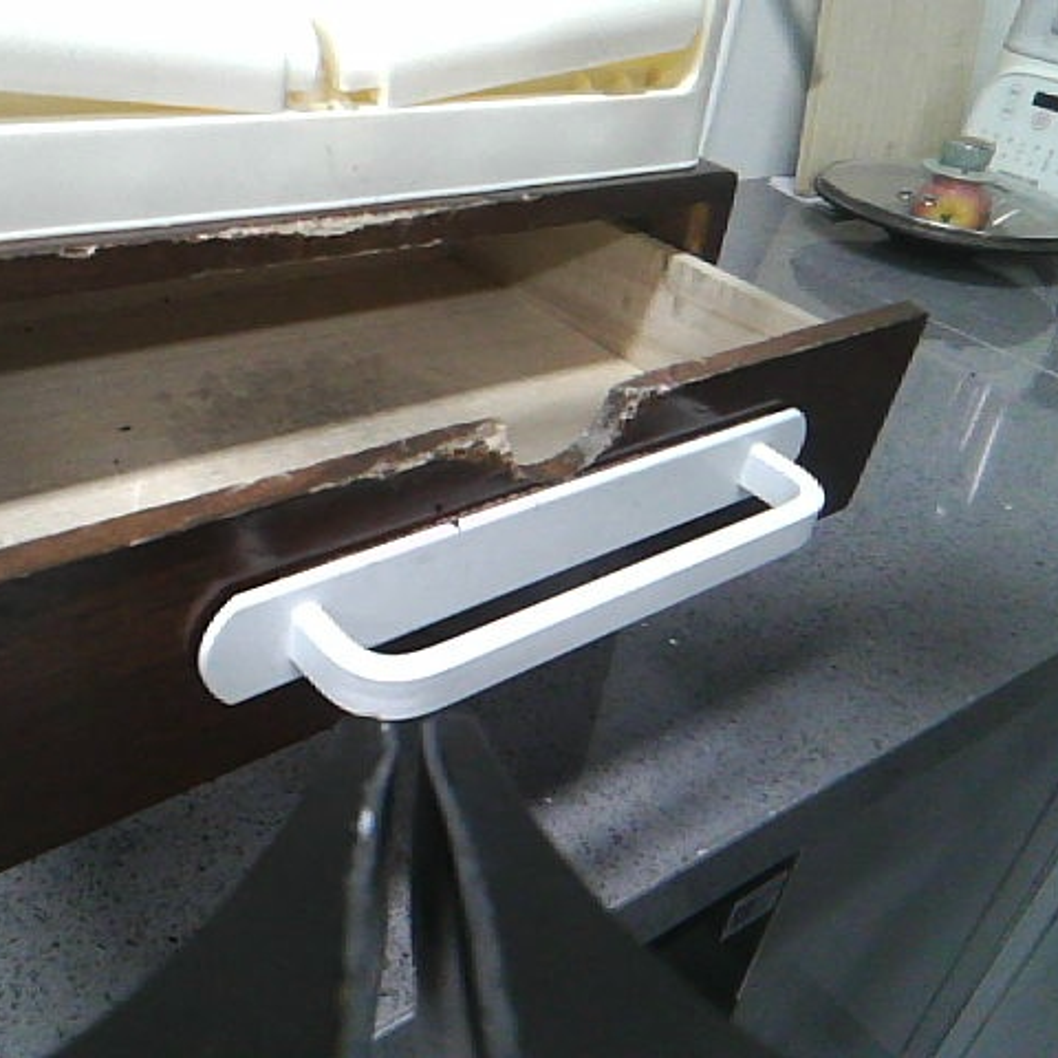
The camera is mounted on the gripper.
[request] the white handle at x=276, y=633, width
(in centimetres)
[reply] 3.8 centimetres.
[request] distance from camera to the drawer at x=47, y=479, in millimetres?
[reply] 332 millimetres.
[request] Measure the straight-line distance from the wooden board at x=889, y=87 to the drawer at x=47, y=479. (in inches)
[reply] 41.9 inches.
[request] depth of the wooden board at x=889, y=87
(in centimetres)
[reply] 111.7 centimetres.
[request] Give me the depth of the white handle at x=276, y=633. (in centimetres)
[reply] 23.4 centimetres.
